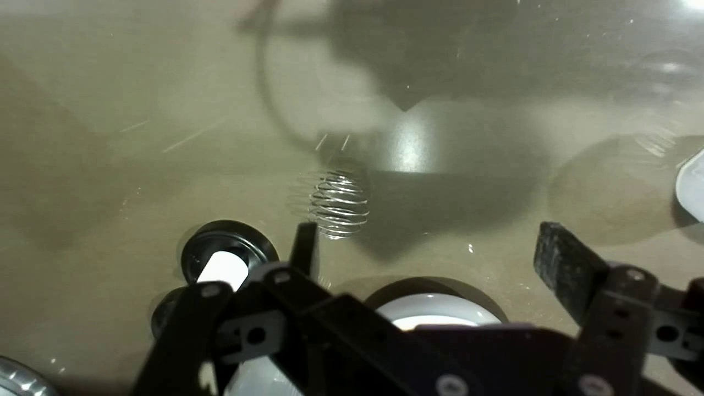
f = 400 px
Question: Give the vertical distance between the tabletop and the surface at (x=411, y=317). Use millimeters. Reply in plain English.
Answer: Its height is 66 mm.

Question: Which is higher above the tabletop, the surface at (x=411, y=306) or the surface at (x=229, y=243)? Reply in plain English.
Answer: It's the surface at (x=411, y=306).

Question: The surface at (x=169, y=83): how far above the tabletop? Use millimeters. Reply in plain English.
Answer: Its height is 0 mm.

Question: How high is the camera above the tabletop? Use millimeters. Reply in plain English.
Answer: The camera is at 329 mm.

